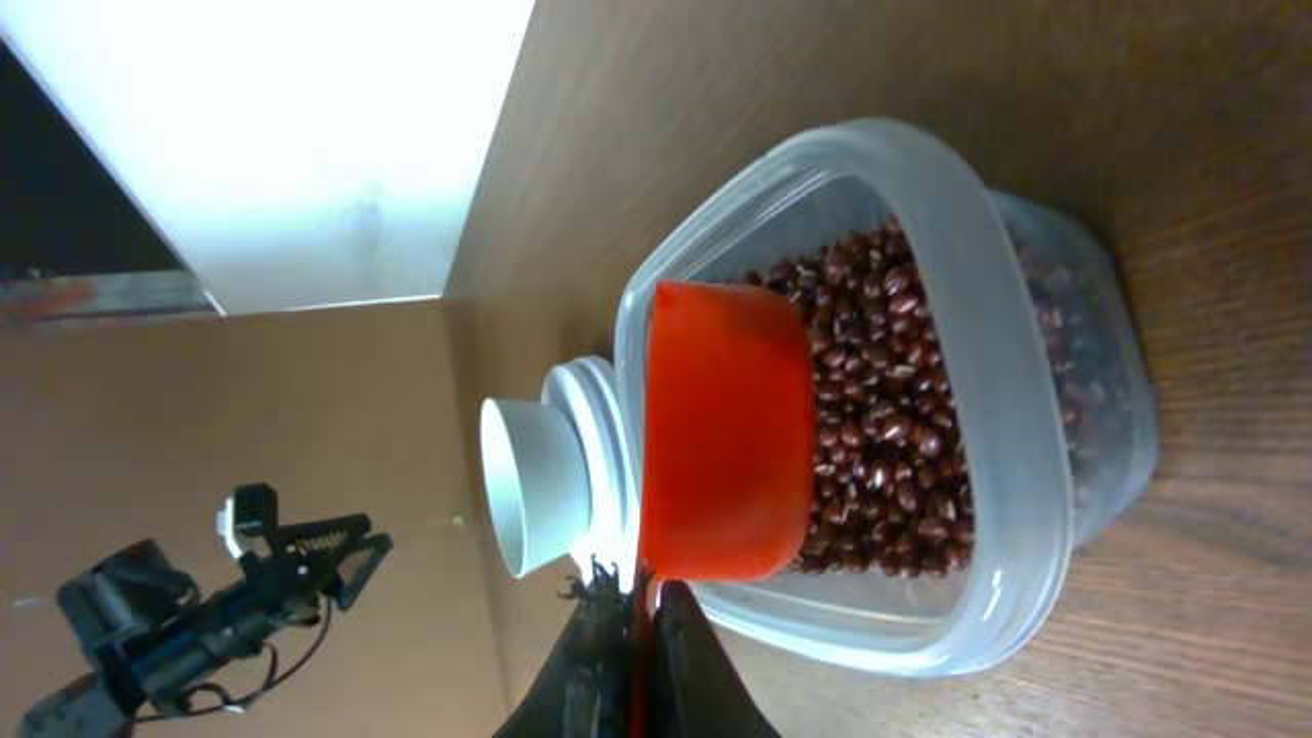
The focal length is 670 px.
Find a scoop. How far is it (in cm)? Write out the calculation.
Pixel: (730, 390)
Edges: (723, 580), (736, 285)
Apparent span = √((736 − 723)² + (580 − 285)²) = 295 px
Real span ≈ 5.1 cm
Distance from the camera = focal length × real span ÷ apparent span = 670 × 5.1 ÷ 295 = 11.6 cm
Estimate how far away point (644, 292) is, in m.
0.226
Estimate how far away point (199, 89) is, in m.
0.592
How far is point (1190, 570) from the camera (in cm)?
14.8
